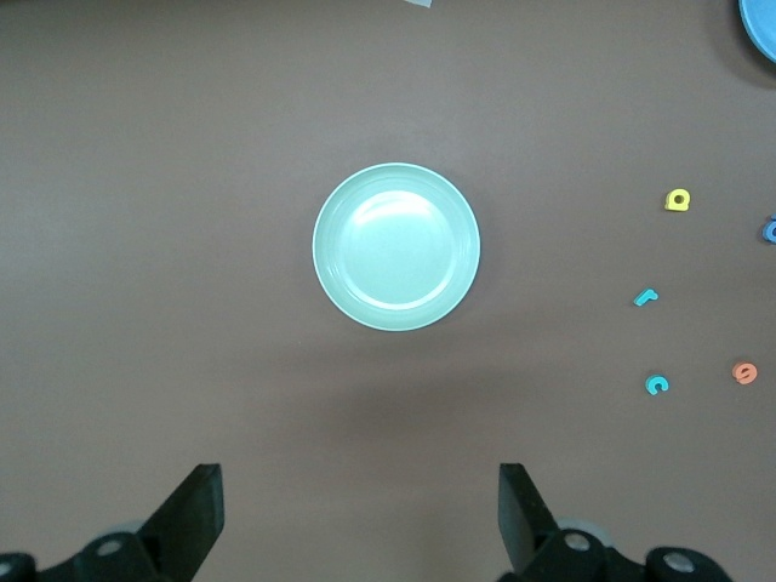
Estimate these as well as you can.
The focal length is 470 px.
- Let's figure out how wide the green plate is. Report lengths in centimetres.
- roughly 19.6 cm
